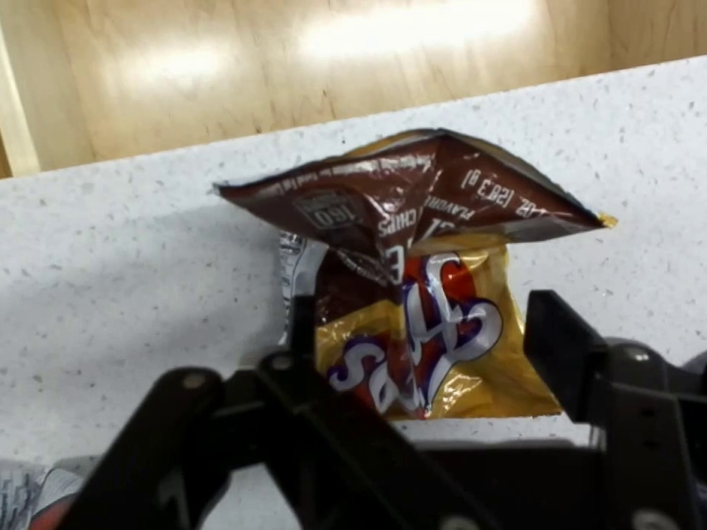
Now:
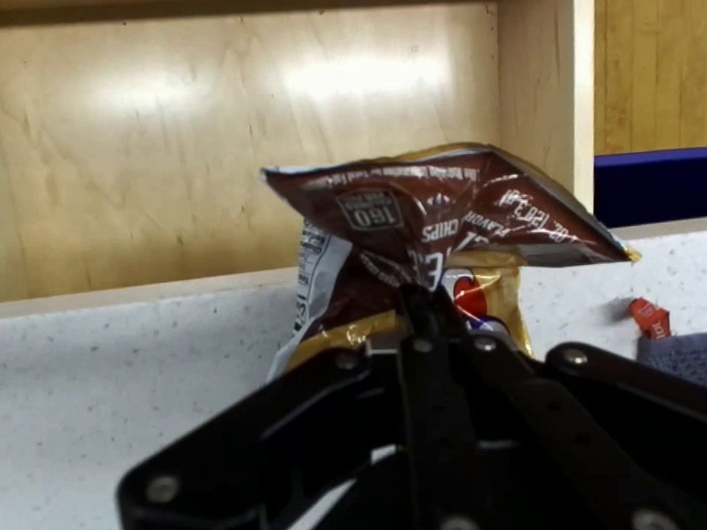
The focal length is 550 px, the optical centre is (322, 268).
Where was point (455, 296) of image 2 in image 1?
moved
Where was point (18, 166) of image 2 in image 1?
[80, 58]
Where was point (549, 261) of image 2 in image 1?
moved
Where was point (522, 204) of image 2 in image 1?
moved
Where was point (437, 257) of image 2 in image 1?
moved
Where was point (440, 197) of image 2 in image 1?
moved
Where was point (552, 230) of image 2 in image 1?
moved
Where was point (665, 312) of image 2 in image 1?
out of view
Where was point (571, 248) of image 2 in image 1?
moved
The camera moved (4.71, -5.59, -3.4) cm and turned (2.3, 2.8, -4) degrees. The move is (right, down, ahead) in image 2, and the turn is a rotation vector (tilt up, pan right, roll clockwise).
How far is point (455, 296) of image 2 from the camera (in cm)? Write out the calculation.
In image 1: it moved, so can't triangulate
Depth by eye ≈ 16.5 cm
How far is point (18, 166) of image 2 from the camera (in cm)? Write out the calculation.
In image 1: (80, 58)
Lens distortion: small
Corrected for the turn = (80, 58) rotated by (-2.3, -2.8, 4) degrees = (66, 61)
Shift in y = 61 - 166 = -105 px
Pixels from centre = 61 - 268 = -207 px
Depth = (focal length * move down - pixels from centre * move ahead) / shift = (550 * (-5.59) - (-207) * (-3.4)) / (-105) = (-3074.5 - 703.8) / (-105) = -3778.3 / (-105) = 36.0 cm
